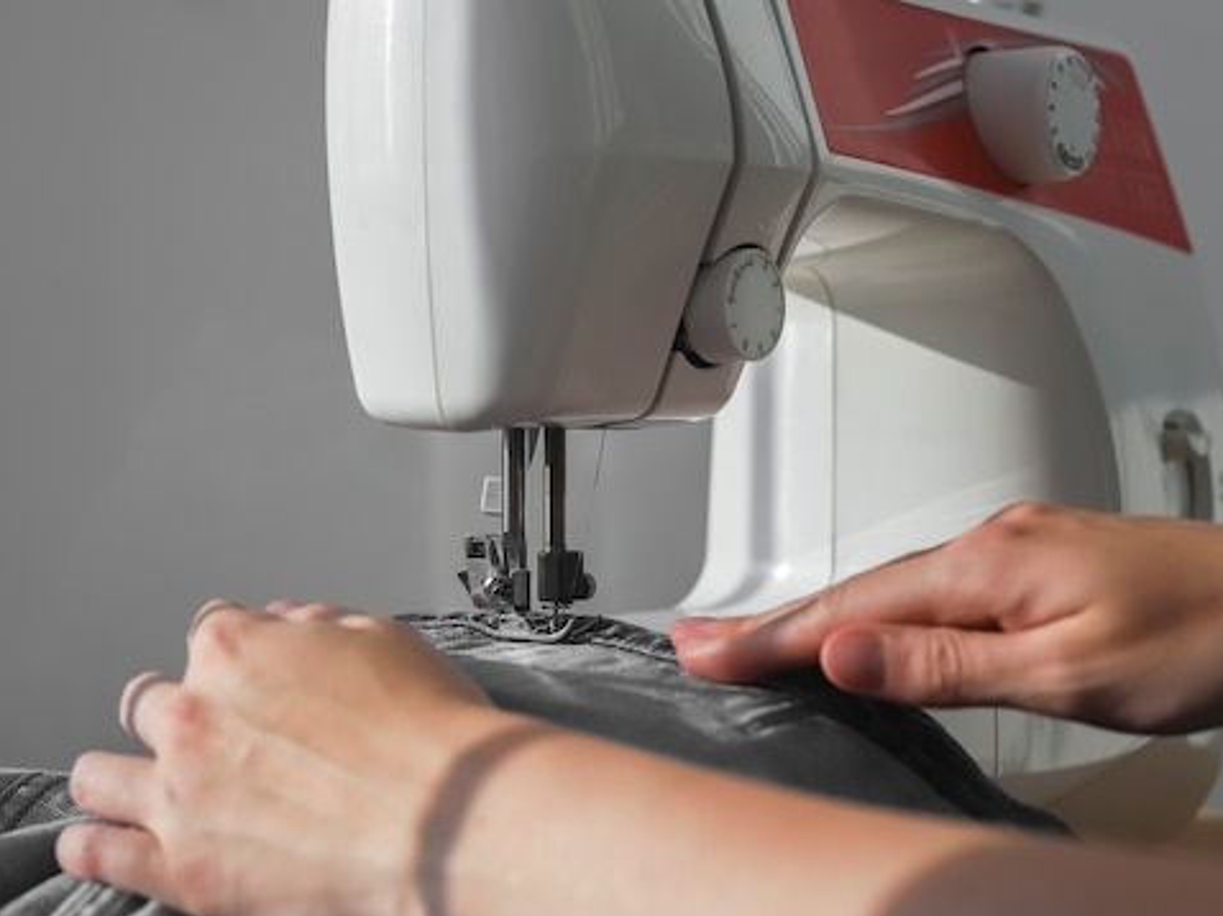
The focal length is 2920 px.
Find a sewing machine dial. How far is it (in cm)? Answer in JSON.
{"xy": [1034, 111], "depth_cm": 78.4}
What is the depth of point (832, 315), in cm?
84.9
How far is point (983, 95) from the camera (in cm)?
79.2
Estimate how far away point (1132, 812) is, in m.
0.838
